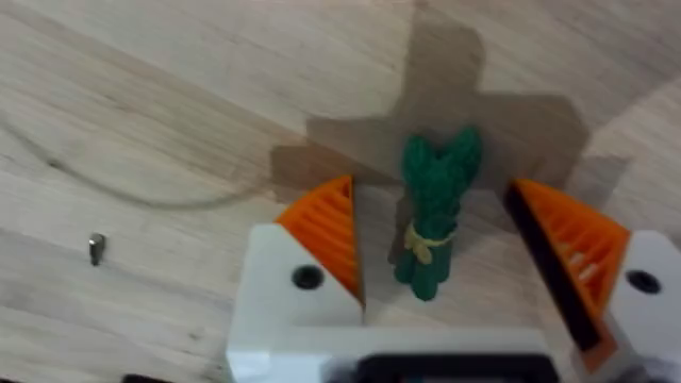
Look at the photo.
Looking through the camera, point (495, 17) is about 14.0cm away.
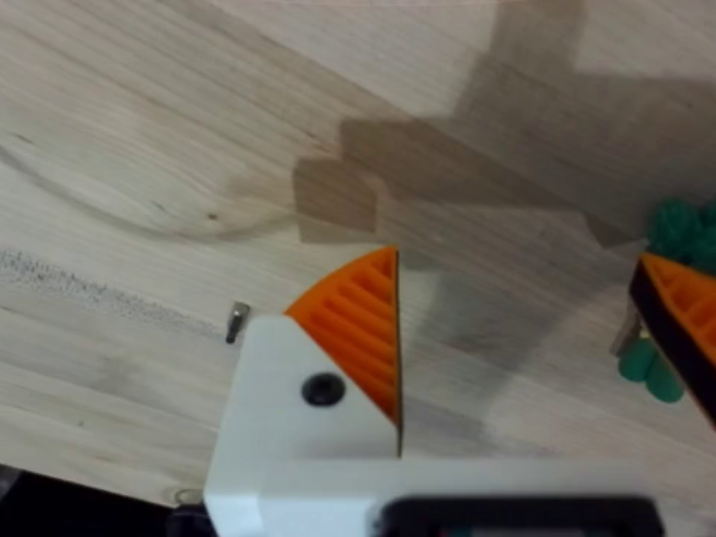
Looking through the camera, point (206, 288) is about 23.4cm away.
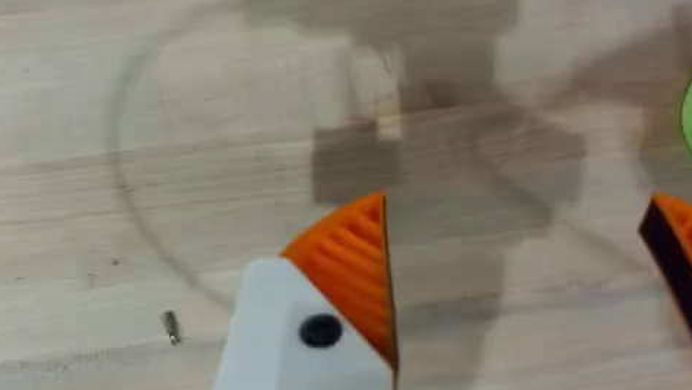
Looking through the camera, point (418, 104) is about 36.6cm away.
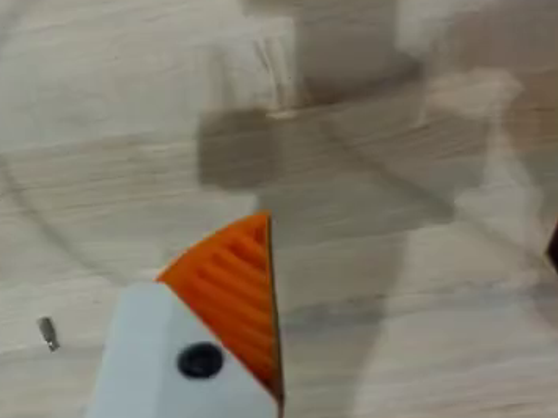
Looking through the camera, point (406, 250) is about 39.8cm away.
